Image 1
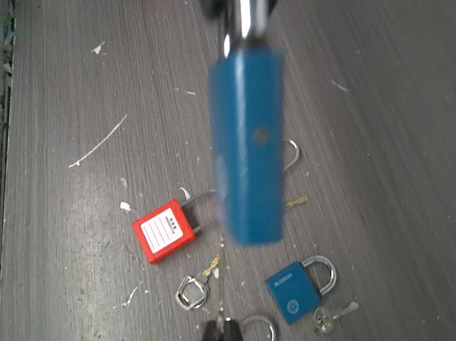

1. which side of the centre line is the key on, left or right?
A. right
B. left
A. right
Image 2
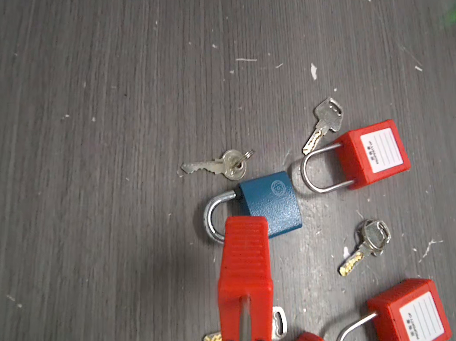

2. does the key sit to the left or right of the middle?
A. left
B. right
B. right
